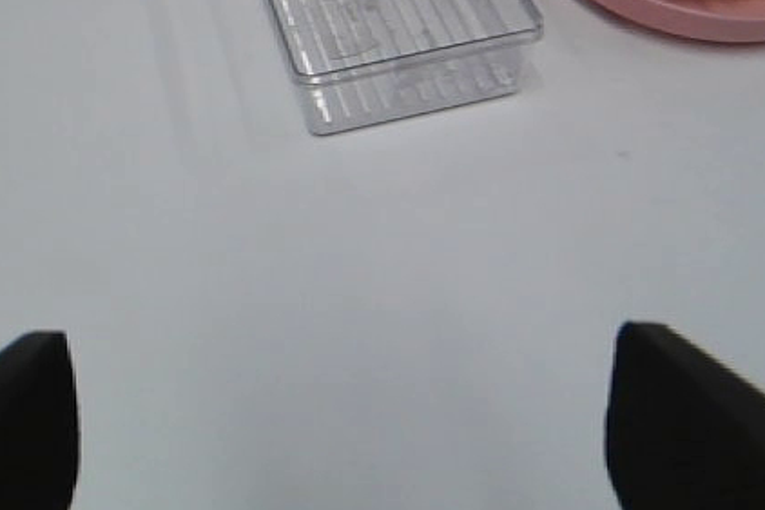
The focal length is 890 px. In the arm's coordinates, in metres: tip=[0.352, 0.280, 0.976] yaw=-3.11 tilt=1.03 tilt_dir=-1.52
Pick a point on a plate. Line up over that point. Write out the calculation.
Plate: at (751, 17)
Where the gripper would land: below the picture
Offset right in the picture ≈ 0.221 m
Offset up in the picture ≈ 0.311 m
Picture right, in the arm's axes = (cos(yaw), sin(yaw)) = (cos(-3.11), sin(-3.11)) = (-1.000, -0.032)
Picture up, in the arm's axes = (-sin(yaw), cos(yaw)) = (0.032, -1.000)
Move = offset right · picture right + offset up · picture up = 0.221 · (-1.000, -0.032) + 0.311 · (0.032, -1.000) = (-0.211, -0.318) m
Goal = tip + move = (0.352, 0.280) + (-0.211, -0.318) = (0.141, -0.038) m
Length of the move = √((-0.211)² + (-0.318)²) = 0.382 m
Lined up before moving (within 0.02 m)? 0.382 ≥ 0.02, so no
